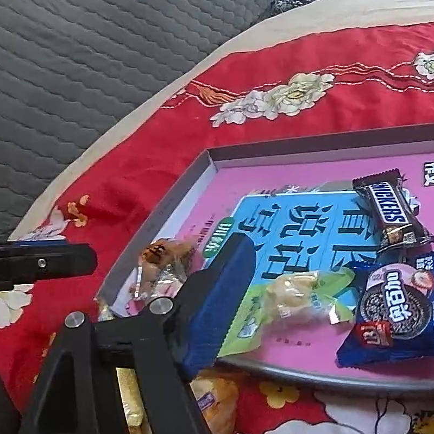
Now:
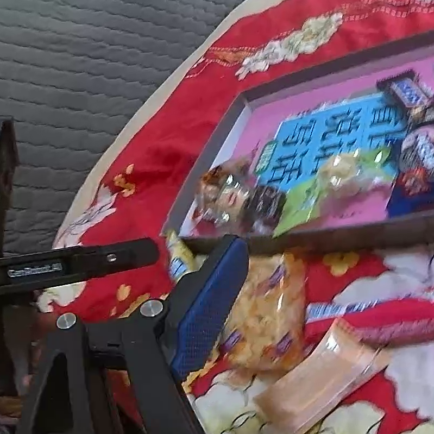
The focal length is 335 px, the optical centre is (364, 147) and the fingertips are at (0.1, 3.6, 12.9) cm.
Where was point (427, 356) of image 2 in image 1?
out of view
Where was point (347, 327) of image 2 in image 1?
out of view
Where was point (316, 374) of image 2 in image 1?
out of view
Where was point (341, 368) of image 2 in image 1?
out of view
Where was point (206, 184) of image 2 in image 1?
[145, 262]
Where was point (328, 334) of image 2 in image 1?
out of view
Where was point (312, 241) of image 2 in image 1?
[247, 370]
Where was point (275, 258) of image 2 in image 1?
[204, 383]
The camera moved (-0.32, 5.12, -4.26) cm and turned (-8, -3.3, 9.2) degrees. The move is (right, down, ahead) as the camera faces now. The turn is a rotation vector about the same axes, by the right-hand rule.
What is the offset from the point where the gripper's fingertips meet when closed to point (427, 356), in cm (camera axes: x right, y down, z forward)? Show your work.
In image 1: out of view, so can't triangulate
Depth by eye ≈ 14.9 cm
Right of the camera ≈ 3.3 cm
Down from the camera ≈ 11.0 cm
From the fingertips = (right, down, depth) − fingertips = (3.3, 11.0, 14.9) − (0.1, 3.6, 12.9) = (3.2, 7.4, 2.0) cm
Between the fingers? no
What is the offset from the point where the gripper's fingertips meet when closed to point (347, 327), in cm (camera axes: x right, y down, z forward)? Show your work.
In image 1: out of view, so can't triangulate
Depth by eye ≈ 16.0 cm
Right of the camera ≈ -0.9 cm
Down from the camera ≈ 9.6 cm
From the fingertips = (right, down, depth) − fingertips = (-0.9, 9.6, 16.0) − (0.1, 3.6, 12.9) = (-1.0, 6.0, 3.1) cm
Between the fingers? no
